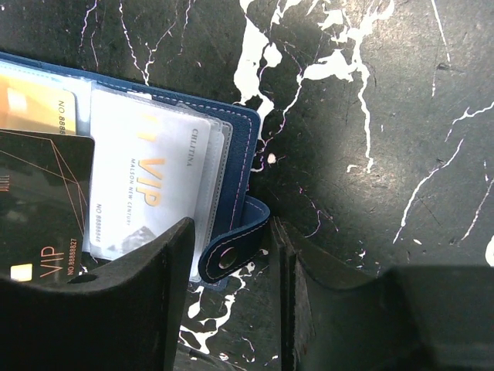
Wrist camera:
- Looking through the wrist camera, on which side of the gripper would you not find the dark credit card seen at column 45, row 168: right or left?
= right
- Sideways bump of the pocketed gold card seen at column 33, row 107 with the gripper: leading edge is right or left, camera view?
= left
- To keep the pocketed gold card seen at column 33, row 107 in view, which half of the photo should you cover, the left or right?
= right
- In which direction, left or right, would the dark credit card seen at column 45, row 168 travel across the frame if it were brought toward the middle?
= right
